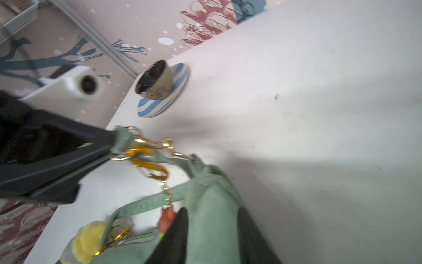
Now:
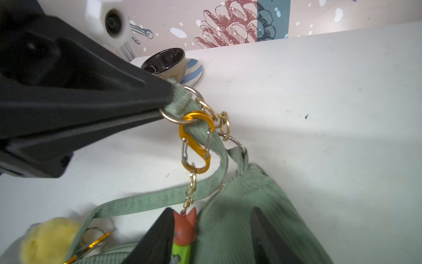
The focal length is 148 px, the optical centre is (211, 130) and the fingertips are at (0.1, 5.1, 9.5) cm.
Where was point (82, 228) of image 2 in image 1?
[107, 227]
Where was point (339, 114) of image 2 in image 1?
[308, 86]
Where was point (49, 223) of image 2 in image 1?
[87, 226]
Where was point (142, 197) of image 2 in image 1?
[147, 199]
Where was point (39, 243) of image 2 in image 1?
[81, 241]
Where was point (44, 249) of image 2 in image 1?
[86, 244]
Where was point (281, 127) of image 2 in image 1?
[253, 115]
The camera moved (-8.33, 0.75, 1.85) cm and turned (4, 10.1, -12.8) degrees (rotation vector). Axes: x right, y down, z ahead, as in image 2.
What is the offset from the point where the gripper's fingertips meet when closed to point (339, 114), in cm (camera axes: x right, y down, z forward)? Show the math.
In image 1: (308, 86)
Lens distortion: small
With the camera's turn undone = (308, 86) rotated by (-4, -10.1, 12.8) degrees = (279, 118)
Shift in x = 279 − 339 = -60 px
Pixels from centre = 279 − 211 = 68 px
Depth = (focal length × move right − pixels from centre × move ahead) / shift = (148 × (-8.33) − 68 × 1.85) / (-60) = (-1232.84 − 125.8) / (-60) = -1358.64 / (-60) = 22.6 cm
Right of the camera ≈ 19.5 cm
Down from the camera ≈ -2.2 cm
Offset = (right, down, depth) − fingertips = (19.5, -2.2, 22.6) − (0.1, 5.1, 9.5) = (19.4, -7.3, 13.1) cm
Would the fingertips close on that exact spot? no
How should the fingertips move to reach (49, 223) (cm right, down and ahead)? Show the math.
In image 1: (87, 226)
Lens distortion: small, but non-square pixels can throw off triangulation
Depth ≈ 17.5 cm
Right of the camera ≈ -19.2 cm
Down from the camera ≈ 10.3 cm
Offset = (right, down, depth) − fingertips = (-19.2, 10.3, 17.5) − (0.1, 5.1, 9.5) = (-19.3, 5.2, 8.0) cm
Would the fingertips close on that exact spot? no
